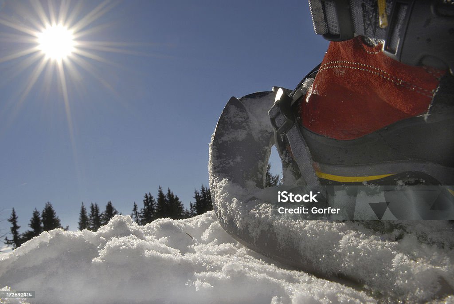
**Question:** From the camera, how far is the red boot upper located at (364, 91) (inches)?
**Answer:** 10.0 inches

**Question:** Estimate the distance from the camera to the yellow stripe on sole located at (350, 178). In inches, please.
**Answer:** 10.8 inches

